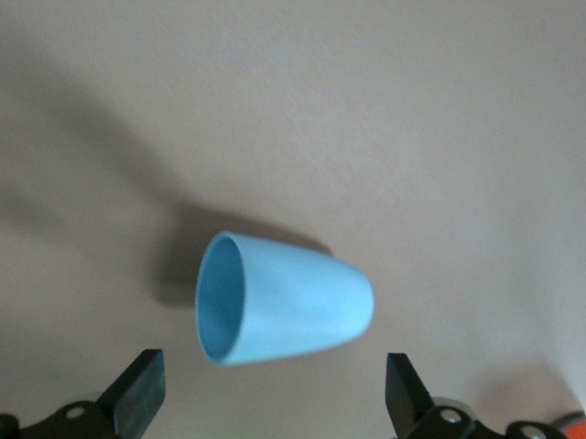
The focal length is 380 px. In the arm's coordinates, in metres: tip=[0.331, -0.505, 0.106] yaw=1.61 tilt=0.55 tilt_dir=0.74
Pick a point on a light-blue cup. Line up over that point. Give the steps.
Light-blue cup: pixel (274, 300)
Spot straight below the gripper: (250, 320)
Error right in the image ≈ 0.015 m
Error up in the image ≈ 0.003 m
Image right, in the arm's axes = (cos(yaw), sin(yaw)) = (cos(1.61), sin(1.61)) = (-0.039, 0.999)
Image up, in the arm's axes = (-sin(yaw), cos(yaw)) = (-0.999, -0.039)
Move = error right · image right + error up · image up = 0.015 · (-0.039, 0.999) + 0.003 · (-0.999, -0.039) = (-0.004, 0.015) m
New position = tip + move = (0.331, -0.505) + (-0.004, 0.015) = (0.327, -0.490) m
Distance to move = √((-0.004)² + 0.015²) = 0.016 m
Lined up already (within 0.02 m)? 0.016 < 0.02, so yes
